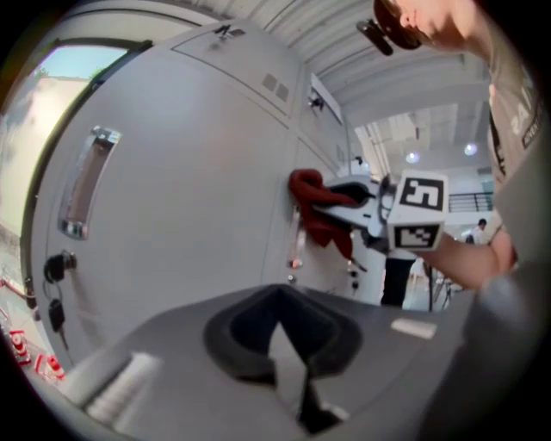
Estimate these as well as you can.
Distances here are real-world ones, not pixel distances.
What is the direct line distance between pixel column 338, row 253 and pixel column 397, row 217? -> 250 millimetres
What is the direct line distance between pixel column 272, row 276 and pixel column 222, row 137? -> 206 millimetres
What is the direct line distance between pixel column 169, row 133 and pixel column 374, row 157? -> 6681 millimetres
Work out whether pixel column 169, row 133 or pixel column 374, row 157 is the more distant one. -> pixel column 374, row 157
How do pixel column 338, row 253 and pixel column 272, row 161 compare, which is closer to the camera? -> pixel column 272, row 161
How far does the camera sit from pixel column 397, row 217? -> 115 millimetres
